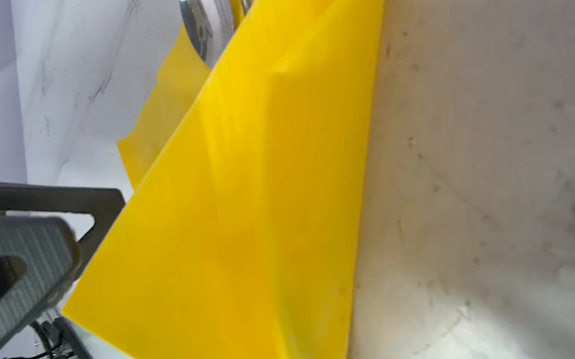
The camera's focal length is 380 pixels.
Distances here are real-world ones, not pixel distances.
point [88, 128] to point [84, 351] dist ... 24.5cm
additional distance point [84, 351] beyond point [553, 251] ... 29.3cm
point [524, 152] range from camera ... 10.7cm
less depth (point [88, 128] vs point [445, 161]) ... point [445, 161]
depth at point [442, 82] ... 11.7cm
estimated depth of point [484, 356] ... 11.9cm
